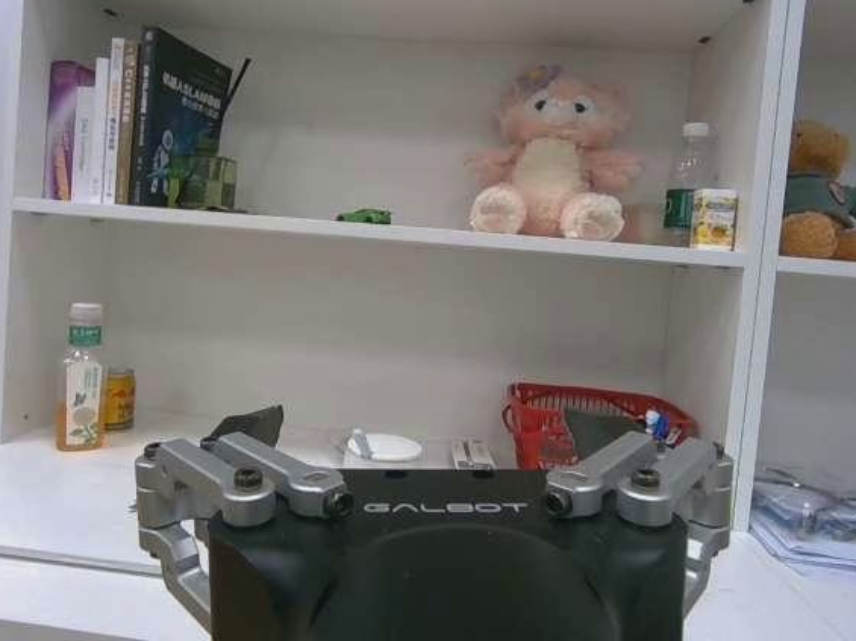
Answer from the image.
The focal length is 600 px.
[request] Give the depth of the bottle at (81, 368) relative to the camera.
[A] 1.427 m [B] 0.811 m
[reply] [B]
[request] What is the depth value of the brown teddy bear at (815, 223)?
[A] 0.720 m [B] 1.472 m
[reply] [A]
